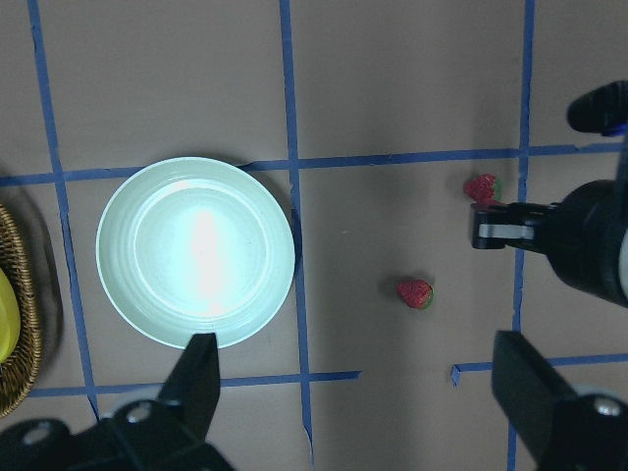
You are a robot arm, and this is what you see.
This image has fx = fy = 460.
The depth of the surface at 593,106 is 25 cm.
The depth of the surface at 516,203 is 31 cm.
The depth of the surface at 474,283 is 50 cm.
